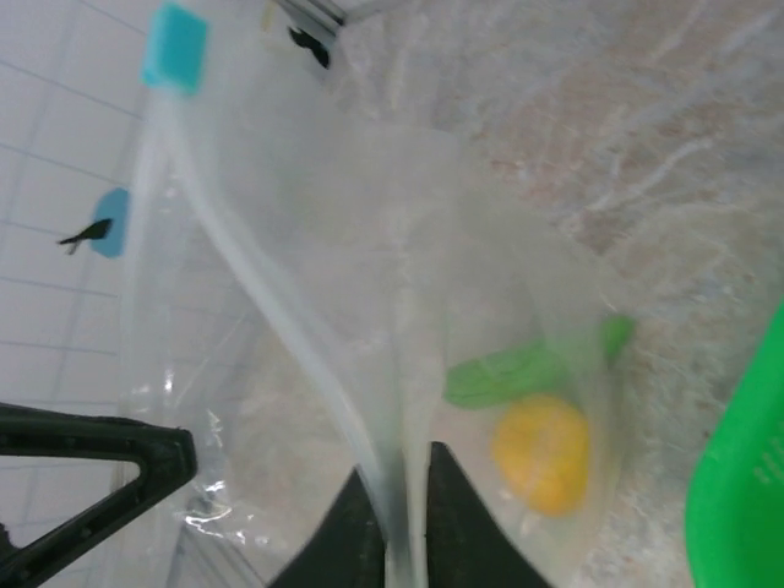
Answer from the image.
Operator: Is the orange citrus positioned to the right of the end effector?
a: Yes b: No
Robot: a: Yes
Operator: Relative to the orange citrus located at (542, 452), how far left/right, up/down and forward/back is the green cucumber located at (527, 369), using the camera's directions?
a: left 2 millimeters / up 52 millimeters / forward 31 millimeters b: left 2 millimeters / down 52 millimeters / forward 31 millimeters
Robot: a: left 2 millimeters / up 52 millimeters / forward 31 millimeters
